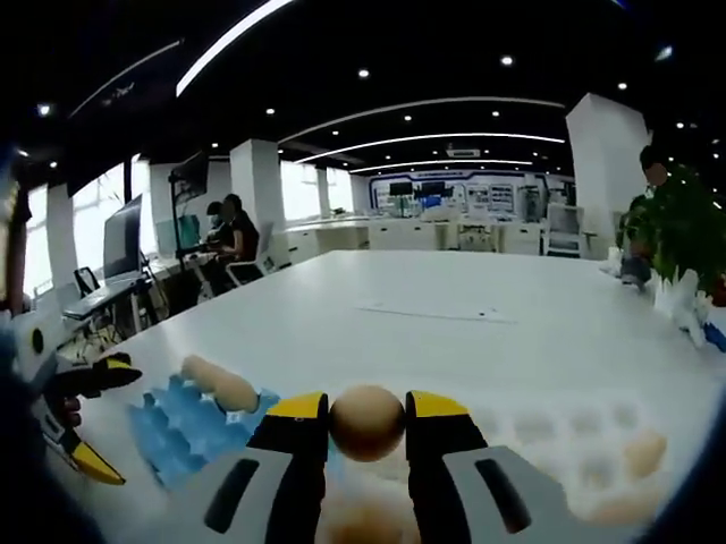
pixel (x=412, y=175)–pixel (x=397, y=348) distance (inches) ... 268
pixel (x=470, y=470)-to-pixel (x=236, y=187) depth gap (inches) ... 154
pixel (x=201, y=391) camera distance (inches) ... 8
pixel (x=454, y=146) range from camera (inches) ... 219
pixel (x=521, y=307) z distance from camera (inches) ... 16
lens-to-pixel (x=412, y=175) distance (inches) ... 246
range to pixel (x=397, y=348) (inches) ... 13
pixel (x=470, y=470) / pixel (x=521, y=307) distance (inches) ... 18
